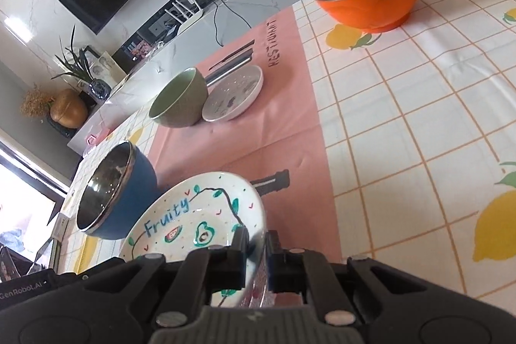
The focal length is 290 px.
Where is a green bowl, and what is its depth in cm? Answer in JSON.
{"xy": [177, 106], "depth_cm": 35.0}
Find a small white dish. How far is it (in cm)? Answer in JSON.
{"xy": [234, 94], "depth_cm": 36.9}
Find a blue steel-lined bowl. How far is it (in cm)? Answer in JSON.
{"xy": [122, 189], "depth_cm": 27.0}
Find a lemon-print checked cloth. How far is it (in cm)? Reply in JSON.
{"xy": [443, 114], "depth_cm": 17.3}
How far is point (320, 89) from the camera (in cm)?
27.3
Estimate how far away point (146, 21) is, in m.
1.60
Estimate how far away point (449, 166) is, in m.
0.15
